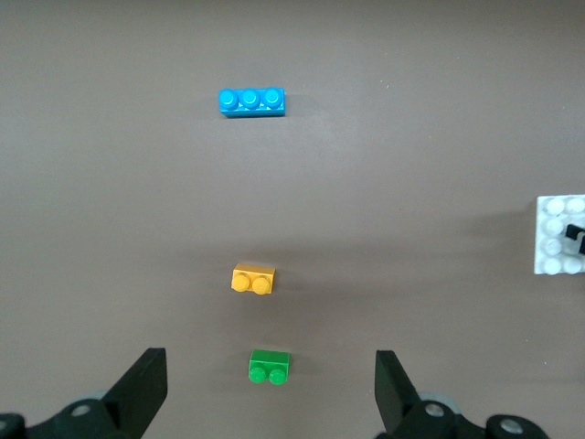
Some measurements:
Query: Can you estimate how long the green brick at (269, 365) is?
Options: 239 millimetres | 123 millimetres | 467 millimetres | 63 millimetres
Result: 63 millimetres
Query: Figure out the length of the blue three-stud brick at (250, 102).
Options: 524 millimetres | 296 millimetres | 94 millimetres | 167 millimetres
Result: 94 millimetres
Query: will need to grip the yellow block, how wide is it
Options: 149 millimetres | 79 millimetres | 41 millimetres
Result: 41 millimetres
Query: how wide would u say the blue three-stud brick at (250, 102) is
Options: 24 millimetres | 41 millimetres
Result: 41 millimetres
Query: I want to know how far the yellow block is from the camera.
Options: 999 millimetres | 1836 millimetres | 544 millimetres
Result: 544 millimetres
Query: Width of the green brick at (269, 365) please.
Options: 148 millimetres | 80 millimetres | 23 millimetres | 43 millimetres
Result: 43 millimetres
